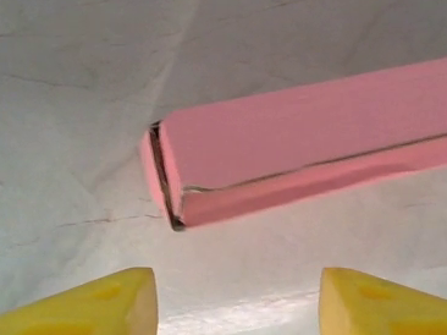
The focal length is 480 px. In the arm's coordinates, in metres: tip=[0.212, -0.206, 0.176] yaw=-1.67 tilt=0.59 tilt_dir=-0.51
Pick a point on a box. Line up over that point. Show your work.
Box: pixel (401, 124)
Spot straight below the gripper: (155, 205)
Error right in the picture ~ 0.054 m
Error up in the picture ~ 0.035 m
Picture right, in the arm's axes = (cos(yaw), sin(yaw)) = (cos(-1.67), sin(-1.67)) = (-0.099, -0.995)
Picture up, in the arm's axes = (-sin(yaw), cos(yaw)) = (0.995, -0.099)
Move = error right * picture right + error up * picture up = 0.054 * (-0.099, -0.995) + 0.035 * (0.995, -0.099) = (0.029, -0.057) m
Target = tip + move = (0.212, -0.206) + (0.029, -0.057) = (0.241, -0.263) m
Length of the move = sqrt(0.029**2 + (-0.057)**2) = 0.064 m
Lined up already (within 0.02 m)? 0.064 >= 0.02, so no
